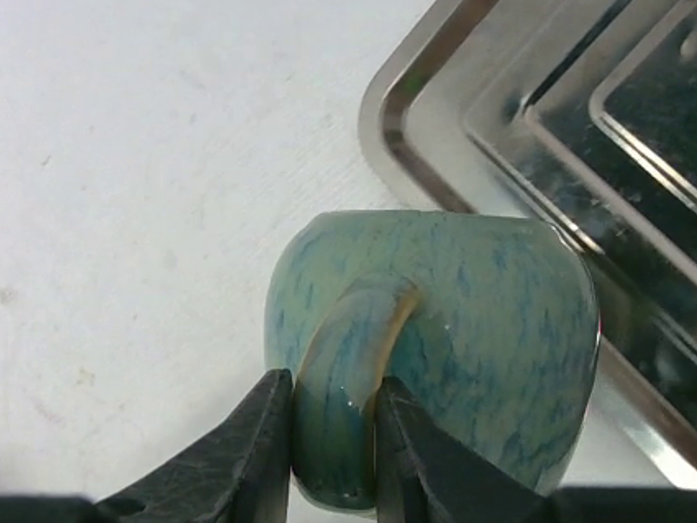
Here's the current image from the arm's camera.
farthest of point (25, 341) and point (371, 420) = point (25, 341)
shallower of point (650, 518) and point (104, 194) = point (650, 518)
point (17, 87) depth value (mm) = 466
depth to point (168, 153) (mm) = 399
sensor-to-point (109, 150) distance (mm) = 422
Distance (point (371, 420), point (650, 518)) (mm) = 102
